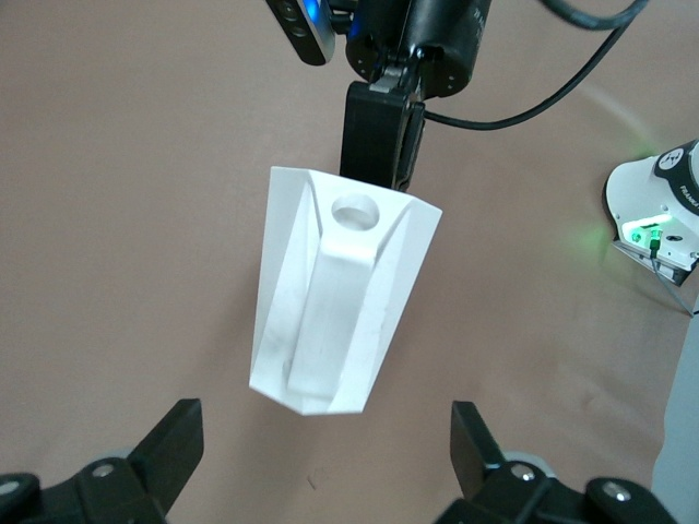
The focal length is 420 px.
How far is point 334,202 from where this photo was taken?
0.705 ft

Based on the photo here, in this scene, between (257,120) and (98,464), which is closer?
(98,464)

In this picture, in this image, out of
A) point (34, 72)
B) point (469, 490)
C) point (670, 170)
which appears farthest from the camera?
point (670, 170)

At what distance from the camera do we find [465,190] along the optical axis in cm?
69.1

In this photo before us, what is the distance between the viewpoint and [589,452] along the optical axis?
0.670 meters

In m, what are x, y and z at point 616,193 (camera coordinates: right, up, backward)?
(0.466, 0.129, -0.742)

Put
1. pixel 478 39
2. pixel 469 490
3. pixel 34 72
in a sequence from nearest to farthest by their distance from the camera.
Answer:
pixel 469 490 < pixel 478 39 < pixel 34 72

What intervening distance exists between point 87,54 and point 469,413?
68.6cm

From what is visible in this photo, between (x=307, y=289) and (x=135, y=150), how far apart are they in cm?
47.7

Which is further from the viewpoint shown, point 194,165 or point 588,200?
point 588,200

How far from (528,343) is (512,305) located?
0.214 feet

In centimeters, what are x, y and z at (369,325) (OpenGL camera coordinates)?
(0.9, -3.1, -21.9)

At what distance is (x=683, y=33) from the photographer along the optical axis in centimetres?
88.9

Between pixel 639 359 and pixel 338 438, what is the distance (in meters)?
0.541

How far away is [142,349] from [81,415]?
99mm

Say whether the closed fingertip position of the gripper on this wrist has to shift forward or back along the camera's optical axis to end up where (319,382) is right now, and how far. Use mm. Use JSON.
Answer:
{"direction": "forward", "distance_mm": 65}

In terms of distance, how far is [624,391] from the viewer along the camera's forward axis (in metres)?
0.706

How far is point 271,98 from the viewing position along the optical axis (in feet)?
2.081

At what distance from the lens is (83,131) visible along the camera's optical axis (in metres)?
0.558

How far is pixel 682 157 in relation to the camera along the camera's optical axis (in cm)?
63.6

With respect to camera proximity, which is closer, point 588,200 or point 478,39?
point 478,39

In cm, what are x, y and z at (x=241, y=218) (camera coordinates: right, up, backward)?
(-15.5, 6.7, -59.3)

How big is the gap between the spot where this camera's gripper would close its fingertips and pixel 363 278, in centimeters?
7.3

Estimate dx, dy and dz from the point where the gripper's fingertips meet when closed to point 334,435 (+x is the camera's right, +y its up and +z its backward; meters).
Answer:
(-0.014, -0.167, -0.411)

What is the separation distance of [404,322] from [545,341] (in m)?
0.245

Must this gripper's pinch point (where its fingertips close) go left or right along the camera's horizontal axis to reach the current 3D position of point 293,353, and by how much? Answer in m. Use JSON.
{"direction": "left", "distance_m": 0.022}

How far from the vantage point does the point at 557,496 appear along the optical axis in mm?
101
